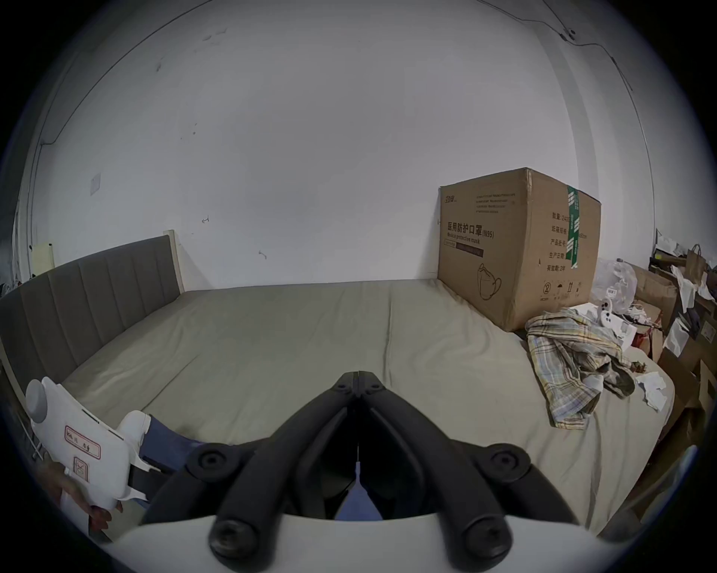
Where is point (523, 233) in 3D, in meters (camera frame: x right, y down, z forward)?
(0.464, -0.151, 0.469)

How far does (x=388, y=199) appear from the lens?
3.224ft

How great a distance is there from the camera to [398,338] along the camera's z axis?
55.9 centimetres

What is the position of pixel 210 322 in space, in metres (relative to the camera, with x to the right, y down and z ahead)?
(-0.531, 0.128, 0.638)

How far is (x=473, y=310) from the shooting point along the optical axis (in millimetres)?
701

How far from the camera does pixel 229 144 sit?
2.650 feet

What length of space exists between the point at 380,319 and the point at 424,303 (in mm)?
221

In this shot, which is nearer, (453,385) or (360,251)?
(453,385)

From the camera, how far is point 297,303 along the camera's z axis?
0.805 m

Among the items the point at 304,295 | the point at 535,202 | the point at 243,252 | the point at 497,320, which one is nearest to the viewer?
the point at 535,202

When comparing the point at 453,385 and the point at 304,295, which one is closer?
the point at 453,385

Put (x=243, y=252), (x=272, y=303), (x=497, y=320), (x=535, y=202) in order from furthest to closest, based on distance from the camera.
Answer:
(x=243, y=252) > (x=272, y=303) > (x=497, y=320) > (x=535, y=202)

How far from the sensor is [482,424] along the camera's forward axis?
0.271 m

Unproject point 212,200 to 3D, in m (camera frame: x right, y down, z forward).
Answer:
(-0.773, -0.458, 0.893)

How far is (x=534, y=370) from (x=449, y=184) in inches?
37.84

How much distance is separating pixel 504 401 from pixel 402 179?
0.998m

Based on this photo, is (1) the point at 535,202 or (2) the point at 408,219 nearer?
(1) the point at 535,202

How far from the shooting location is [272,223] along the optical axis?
3.185ft

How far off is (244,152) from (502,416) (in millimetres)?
1362

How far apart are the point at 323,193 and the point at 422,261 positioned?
0.616 metres

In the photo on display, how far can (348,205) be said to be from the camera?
978mm

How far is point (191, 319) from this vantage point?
2.134 ft

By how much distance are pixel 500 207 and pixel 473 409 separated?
59.2 centimetres
